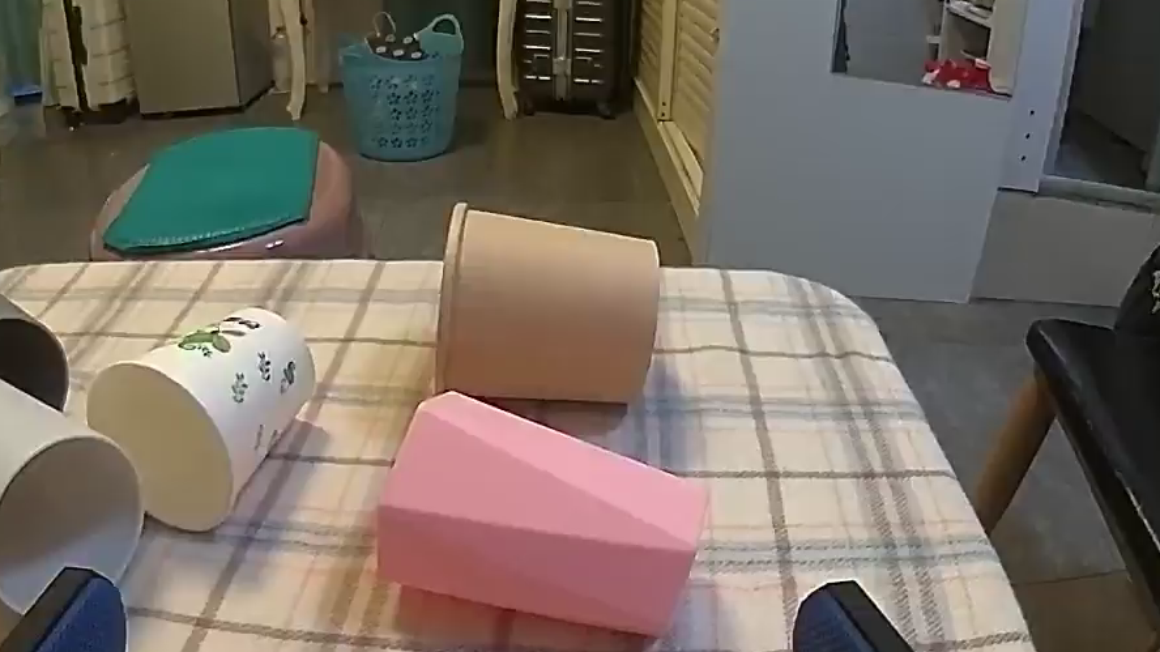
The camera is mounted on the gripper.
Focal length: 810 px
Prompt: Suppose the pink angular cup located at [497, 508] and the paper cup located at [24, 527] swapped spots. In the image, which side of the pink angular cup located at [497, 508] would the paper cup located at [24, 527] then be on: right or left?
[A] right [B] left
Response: A

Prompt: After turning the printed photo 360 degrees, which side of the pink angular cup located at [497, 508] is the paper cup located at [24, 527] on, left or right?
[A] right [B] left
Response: B

